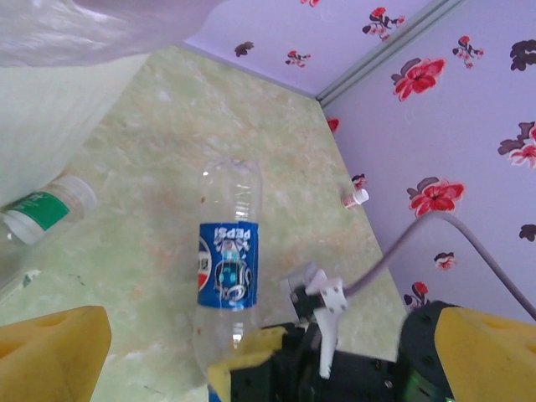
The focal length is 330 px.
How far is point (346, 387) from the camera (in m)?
0.25
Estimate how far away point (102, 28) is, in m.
0.12
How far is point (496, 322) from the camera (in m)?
0.08
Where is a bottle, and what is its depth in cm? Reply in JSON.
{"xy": [231, 182], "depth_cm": 31.0}
